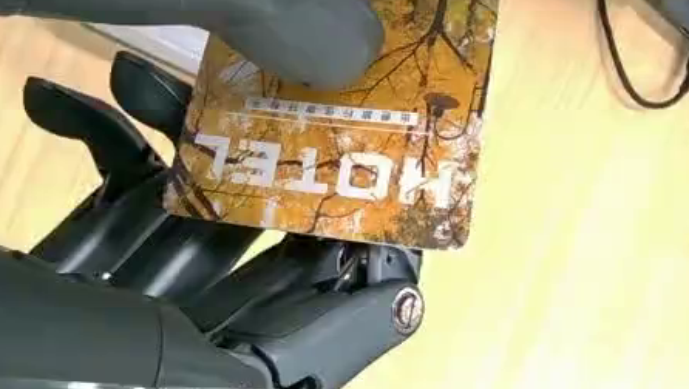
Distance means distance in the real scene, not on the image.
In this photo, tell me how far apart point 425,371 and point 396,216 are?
0.291 m

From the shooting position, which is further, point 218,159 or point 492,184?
point 492,184

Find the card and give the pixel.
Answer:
(365, 138)

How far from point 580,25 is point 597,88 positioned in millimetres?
43

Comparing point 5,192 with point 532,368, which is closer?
point 5,192

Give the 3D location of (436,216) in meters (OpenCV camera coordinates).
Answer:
(0.016, 0.004, 0.117)

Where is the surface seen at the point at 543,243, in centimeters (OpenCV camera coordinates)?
(12.5, 3.0, 41.7)

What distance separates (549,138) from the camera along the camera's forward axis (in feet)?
1.321

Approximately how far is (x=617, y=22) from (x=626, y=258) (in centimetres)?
16.3

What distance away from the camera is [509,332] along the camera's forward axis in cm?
41.8

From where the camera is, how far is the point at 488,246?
394mm

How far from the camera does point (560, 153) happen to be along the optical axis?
0.410 m

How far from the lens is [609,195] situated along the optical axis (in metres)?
0.440

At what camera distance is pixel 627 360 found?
18.93 inches

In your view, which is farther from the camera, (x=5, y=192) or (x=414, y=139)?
(x=5, y=192)

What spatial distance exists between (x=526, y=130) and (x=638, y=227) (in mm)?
134

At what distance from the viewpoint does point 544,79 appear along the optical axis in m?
0.391

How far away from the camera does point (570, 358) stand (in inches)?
17.74
